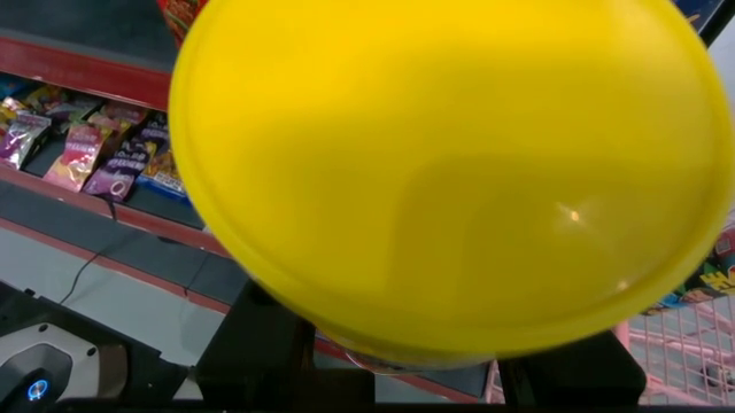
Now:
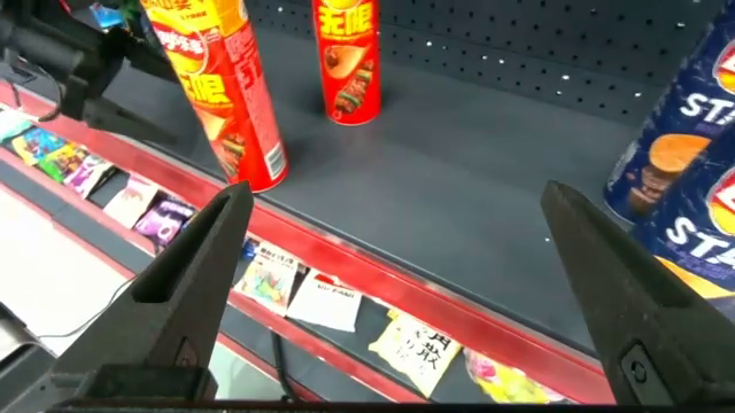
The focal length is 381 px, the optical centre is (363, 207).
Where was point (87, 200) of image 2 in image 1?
[22, 170]
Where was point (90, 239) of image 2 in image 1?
[36, 226]
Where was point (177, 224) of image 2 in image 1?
[130, 178]
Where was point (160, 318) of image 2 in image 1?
on the gripper
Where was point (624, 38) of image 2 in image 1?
out of view
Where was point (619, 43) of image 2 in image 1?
out of view
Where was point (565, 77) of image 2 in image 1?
out of view
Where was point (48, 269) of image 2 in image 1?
out of view
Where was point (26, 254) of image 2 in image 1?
out of view
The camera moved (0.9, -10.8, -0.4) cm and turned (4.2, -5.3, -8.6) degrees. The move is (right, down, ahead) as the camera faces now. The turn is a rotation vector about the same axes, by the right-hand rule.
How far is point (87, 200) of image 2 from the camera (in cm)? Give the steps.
In image 1: (22, 170)
Lens distortion: small
With the camera's turn undone = (22, 170) rotated by (-4.2, 5.3, 8.6) degrees = (90, 156)
Disparity in y = 156 - 200 = -44 px
Pixels from centre = 156 - 207 = -51 px
Depth = (focal length * move down - pixels from centre * move ahead) / disparity = (381 * (-10.8) - (-51) * (-0.4)) / (-44) = (-4114.8 - 20.4) / (-44) = -4135.2 / (-44) = 94.0 cm
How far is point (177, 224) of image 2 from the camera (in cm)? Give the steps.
In image 1: (130, 178)
Lens distortion: small
With the camera's turn undone = (130, 178) rotated by (-4.2, 5.3, 8.6) degrees = (181, 177)
Disparity in y = 177 - 224 = -47 px
Pixels from centre = 177 - 207 = -30 px
Depth = (focal length * move down - pixels from centre * move ahead) / disparity = (381 * (-10.8) - (-30) * (-0.4)) / (-47) = (-4114.8 - 12) / (-47) = -4126.8 / (-47) = 87.8 cm
